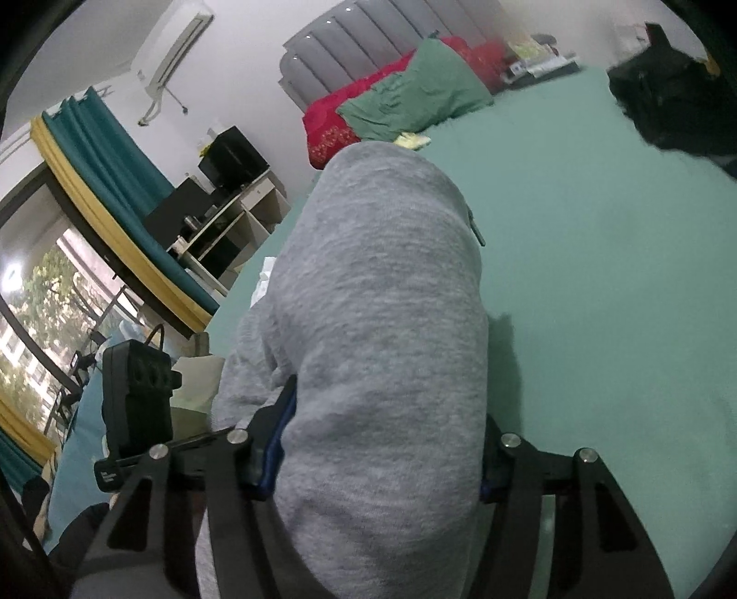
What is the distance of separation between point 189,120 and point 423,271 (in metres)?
2.742

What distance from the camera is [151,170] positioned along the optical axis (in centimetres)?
144.6

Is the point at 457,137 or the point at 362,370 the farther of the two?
the point at 457,137

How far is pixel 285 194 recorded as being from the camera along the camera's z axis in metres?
2.107

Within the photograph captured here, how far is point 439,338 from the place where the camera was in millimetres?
82

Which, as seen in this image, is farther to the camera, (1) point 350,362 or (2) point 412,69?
(2) point 412,69

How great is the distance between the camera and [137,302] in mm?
2535

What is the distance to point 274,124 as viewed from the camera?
1.674 metres

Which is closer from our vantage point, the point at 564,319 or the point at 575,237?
the point at 564,319

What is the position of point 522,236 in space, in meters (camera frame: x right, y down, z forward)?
(0.167, -0.079, 0.273)

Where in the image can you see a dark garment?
(676, 105)

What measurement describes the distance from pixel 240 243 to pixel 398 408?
221.2cm

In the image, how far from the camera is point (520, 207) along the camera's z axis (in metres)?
0.305

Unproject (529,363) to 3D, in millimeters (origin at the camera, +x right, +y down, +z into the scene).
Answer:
(119, 41, 185)

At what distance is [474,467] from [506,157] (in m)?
0.519

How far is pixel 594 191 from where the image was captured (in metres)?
0.240

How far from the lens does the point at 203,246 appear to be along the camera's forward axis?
61.41 inches

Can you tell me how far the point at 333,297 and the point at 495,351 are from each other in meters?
0.170
